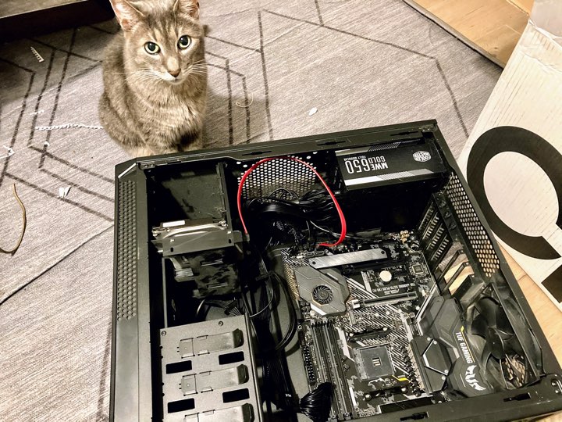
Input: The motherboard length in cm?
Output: 26.5 centimeters
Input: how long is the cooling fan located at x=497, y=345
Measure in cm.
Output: 12.7 centimeters
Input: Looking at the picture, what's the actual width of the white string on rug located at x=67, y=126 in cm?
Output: 1.1 centimeters
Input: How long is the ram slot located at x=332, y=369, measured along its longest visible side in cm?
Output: 14.4 centimeters
